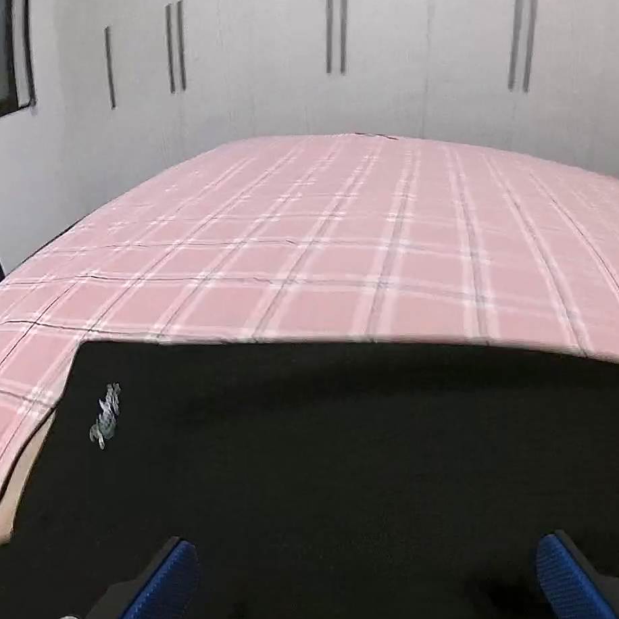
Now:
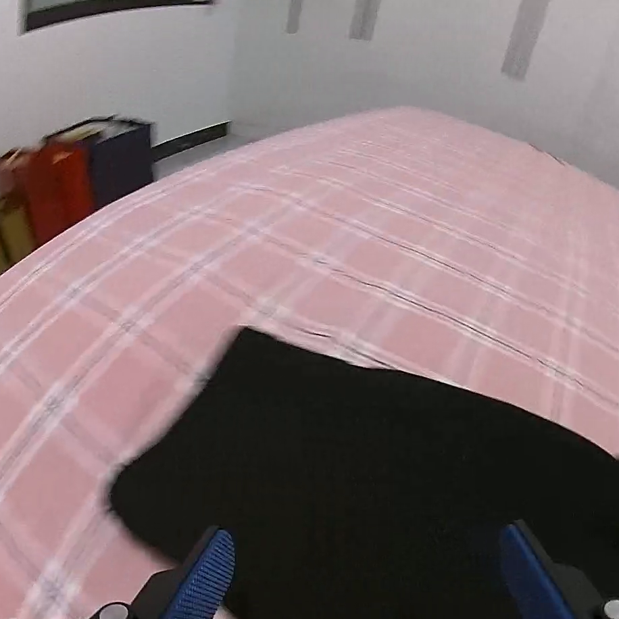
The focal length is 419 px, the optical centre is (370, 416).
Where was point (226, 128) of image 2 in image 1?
hidden
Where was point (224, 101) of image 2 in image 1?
[73, 196]
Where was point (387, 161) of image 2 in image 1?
[172, 217]
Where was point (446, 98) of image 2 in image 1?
[277, 119]
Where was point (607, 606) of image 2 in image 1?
on the gripper
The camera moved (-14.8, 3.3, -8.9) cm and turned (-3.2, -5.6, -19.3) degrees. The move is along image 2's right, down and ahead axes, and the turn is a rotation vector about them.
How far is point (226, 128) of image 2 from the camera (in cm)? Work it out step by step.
Same point in image 1: hidden, so can't triangulate
Depth ≈ 196.5 cm
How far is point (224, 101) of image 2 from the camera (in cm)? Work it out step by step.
Same point in image 1: (73, 196)
Lens distortion: too large to triangulate
Depth ≈ 180.2 cm
